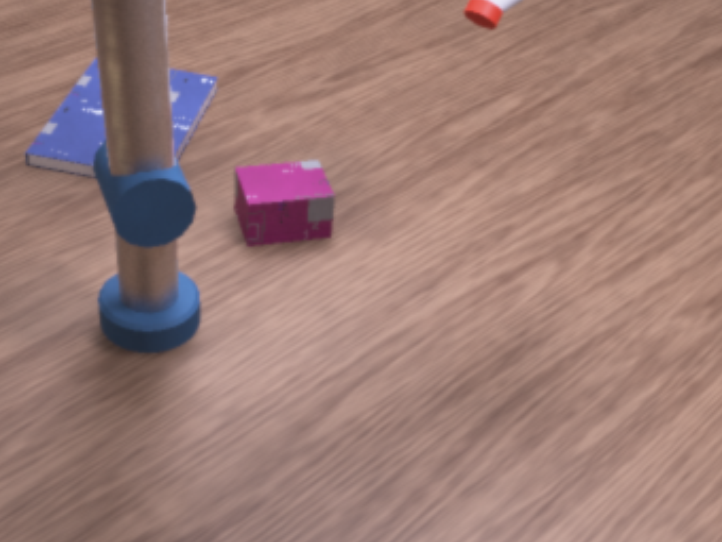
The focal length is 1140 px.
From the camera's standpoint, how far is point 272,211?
1.156 m

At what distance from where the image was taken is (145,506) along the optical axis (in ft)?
2.979

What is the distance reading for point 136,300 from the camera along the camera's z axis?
102.5 centimetres

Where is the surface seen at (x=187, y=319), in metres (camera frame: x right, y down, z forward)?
(-0.157, 0.045, 1.039)

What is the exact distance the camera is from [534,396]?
1.044m

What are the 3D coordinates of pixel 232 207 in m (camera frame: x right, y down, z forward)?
(-0.137, -0.067, 1.226)

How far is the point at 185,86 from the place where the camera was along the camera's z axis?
1.374 metres

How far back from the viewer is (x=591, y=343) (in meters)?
1.108

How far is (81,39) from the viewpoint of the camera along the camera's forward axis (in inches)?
57.78

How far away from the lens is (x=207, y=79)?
1.389m

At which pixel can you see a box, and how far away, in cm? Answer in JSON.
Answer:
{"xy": [283, 202], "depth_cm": 115.3}
